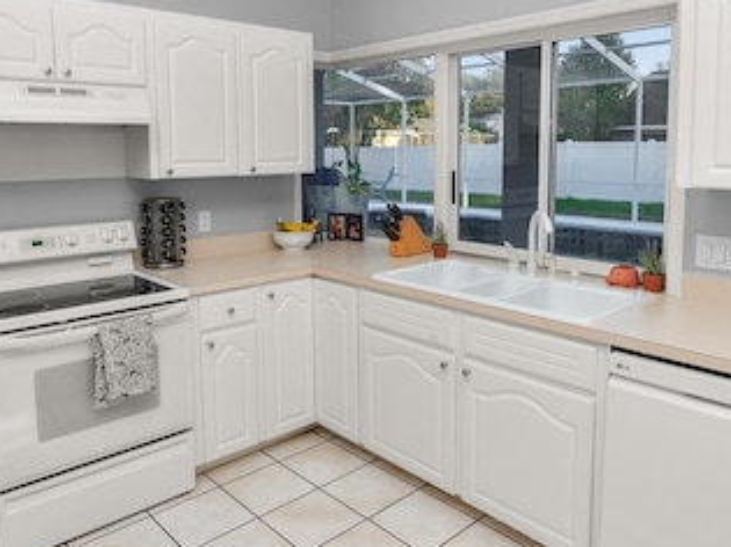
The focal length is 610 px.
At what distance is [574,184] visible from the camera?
114 inches

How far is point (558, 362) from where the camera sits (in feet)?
6.96

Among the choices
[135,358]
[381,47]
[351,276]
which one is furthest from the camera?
[381,47]

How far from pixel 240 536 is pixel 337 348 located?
0.91 meters

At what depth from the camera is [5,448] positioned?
2223 millimetres

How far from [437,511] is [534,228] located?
50.6 inches

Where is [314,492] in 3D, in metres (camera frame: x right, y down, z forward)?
(-0.22, 0.93, 2.76)

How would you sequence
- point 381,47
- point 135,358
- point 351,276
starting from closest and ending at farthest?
point 135,358 < point 351,276 < point 381,47

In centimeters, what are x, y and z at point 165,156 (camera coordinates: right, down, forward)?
(-93, -56, 281)

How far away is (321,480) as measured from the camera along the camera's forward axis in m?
2.85

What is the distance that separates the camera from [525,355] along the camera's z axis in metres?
2.21

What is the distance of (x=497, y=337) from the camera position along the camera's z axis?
229 cm

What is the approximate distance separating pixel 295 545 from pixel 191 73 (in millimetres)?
2089

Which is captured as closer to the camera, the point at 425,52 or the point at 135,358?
the point at 135,358

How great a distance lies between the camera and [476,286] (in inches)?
111

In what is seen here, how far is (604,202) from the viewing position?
2789mm

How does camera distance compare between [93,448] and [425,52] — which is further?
[425,52]

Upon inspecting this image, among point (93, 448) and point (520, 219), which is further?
point (520, 219)

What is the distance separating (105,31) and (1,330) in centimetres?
130

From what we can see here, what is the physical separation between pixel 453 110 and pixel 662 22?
3.81ft

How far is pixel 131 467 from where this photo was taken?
2538 millimetres

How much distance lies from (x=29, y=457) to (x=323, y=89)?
267cm

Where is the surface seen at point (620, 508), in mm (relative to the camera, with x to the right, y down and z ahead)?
(797, 722, 1993)
